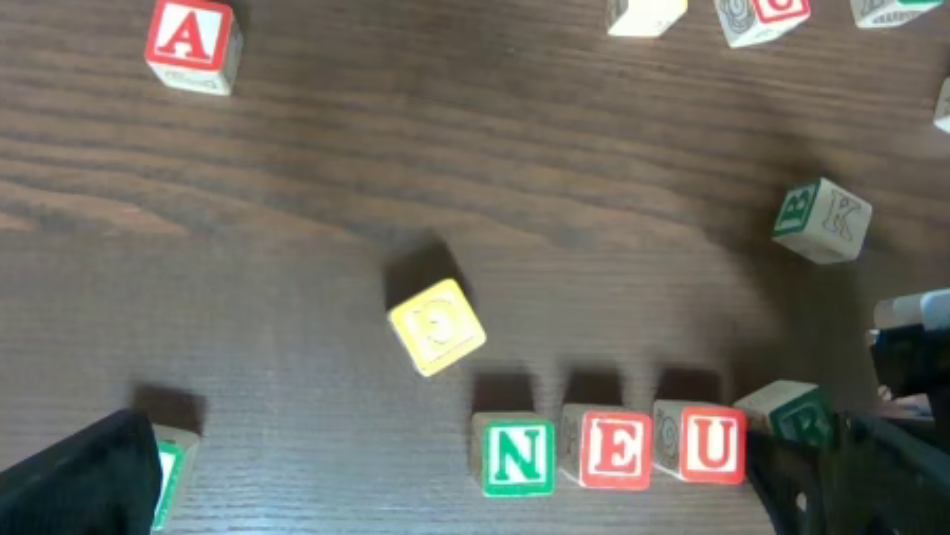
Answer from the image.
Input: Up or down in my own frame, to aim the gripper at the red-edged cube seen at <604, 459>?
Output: down
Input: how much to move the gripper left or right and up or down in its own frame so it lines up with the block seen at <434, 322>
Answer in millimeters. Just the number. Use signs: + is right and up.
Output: [-20, -92]
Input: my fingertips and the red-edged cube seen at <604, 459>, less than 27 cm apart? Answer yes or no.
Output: yes
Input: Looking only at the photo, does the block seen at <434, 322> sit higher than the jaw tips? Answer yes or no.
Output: yes
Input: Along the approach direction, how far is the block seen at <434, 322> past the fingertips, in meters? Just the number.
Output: 0.159
